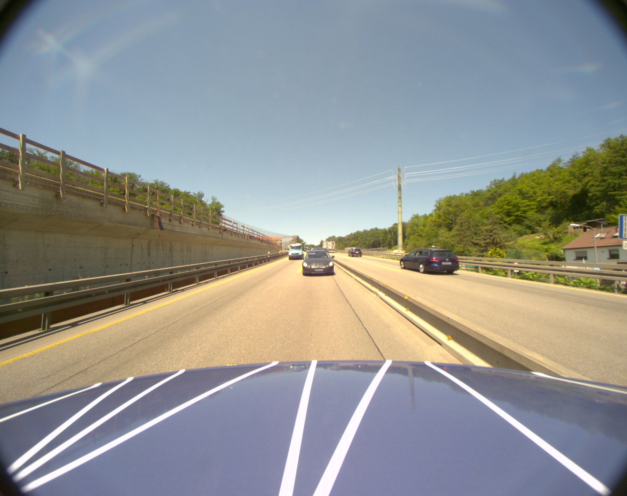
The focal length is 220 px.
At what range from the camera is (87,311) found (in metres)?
6.21

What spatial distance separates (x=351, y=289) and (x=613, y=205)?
6482 cm

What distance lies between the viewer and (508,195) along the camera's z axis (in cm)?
7129

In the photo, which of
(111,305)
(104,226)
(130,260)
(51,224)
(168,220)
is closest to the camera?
(111,305)

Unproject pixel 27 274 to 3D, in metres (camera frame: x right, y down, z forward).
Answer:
(-10.20, 0.84, 7.81)

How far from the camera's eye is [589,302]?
6.30 meters

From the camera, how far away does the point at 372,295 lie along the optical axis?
720 cm

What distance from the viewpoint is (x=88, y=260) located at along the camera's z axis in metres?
9.97

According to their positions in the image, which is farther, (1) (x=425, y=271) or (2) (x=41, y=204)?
(1) (x=425, y=271)

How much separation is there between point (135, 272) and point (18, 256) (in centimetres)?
510

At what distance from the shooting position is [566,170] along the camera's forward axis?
59.7 metres

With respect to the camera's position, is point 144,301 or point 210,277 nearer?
point 144,301

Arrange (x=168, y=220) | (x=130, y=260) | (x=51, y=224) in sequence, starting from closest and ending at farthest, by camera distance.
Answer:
(x=51, y=224) → (x=130, y=260) → (x=168, y=220)

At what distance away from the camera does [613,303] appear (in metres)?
6.25

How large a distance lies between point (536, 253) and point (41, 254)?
2546 inches

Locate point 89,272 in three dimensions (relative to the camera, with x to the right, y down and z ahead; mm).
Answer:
(-10221, 991, 9970)

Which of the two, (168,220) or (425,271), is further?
(168,220)

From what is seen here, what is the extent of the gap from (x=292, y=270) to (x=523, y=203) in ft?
283

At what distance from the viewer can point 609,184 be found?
39.6m

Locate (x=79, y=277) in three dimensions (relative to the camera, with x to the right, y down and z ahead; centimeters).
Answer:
(-1023, 116, 960)

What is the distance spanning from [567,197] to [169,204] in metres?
84.8

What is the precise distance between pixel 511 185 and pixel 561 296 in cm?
9071

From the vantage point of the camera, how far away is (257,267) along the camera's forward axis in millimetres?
20254
